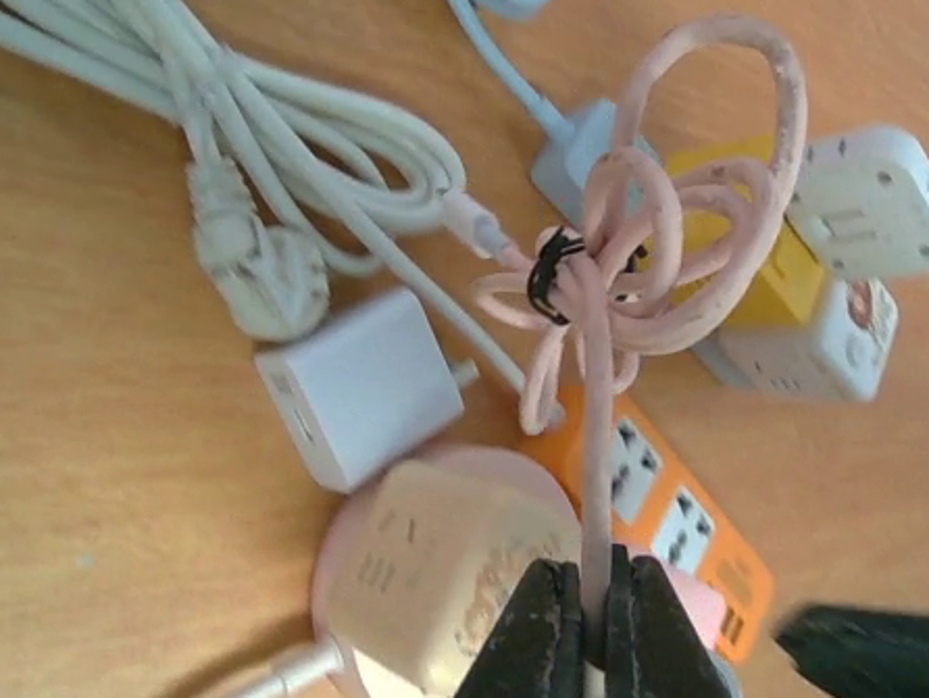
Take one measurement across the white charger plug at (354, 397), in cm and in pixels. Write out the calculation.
True size ≈ 5.6 cm
Endpoints: (287, 431), (442, 353)
Size in the image = √((442 − 287)² + (431 − 353)²) = 174 px
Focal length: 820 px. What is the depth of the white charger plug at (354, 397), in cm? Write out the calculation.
Depth = focal length × true size / size in the image = 820 × 5.6 / 174 = 26.4 cm
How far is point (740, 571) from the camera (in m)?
0.389
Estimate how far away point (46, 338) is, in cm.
22.4
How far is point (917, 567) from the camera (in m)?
0.589
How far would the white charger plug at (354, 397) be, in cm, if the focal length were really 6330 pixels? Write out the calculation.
Depth = focal length × true size / size in the image = 6330 × 5.6 / 174 = 203.7 cm
